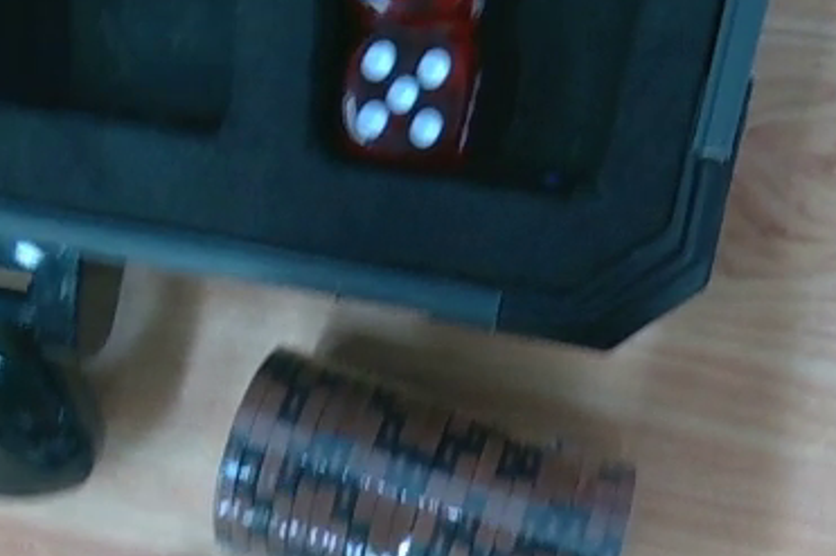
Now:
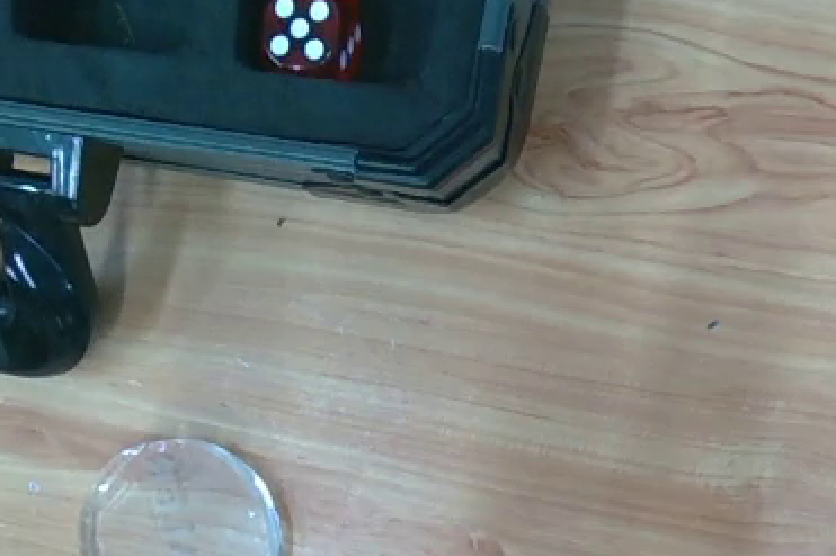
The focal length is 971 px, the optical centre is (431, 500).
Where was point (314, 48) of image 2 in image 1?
[426, 125]
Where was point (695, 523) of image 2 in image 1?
out of view
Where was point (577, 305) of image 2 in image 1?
[743, 414]
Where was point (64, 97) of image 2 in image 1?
[42, 190]
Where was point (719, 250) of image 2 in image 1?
out of view
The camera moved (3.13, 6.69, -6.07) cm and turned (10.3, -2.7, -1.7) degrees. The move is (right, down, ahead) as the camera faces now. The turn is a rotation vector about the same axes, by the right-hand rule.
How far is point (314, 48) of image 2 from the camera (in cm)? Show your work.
In image 1: (426, 125)
Lens distortion: small
Corrected for the turn = (426, 125) rotated by (-10.3, 2.7, 1.7) degrees = (479, 315)
Shift in y = 315 − 48 = 267 px
Pixels from centre = 315 − 500 = -185 px
Depth = (focal length × move down − pixels from centre × move ahead) / shift = (971 × 6.69 − (-185) × (-6.07)) / 267 = (6495.99 − 1122.95) / 267 = 5373.04 / 267 = 20.1 cm
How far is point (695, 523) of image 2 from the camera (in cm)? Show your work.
In image 1: out of view, so can't triangulate
Estimated depth ≈ 24.1 cm
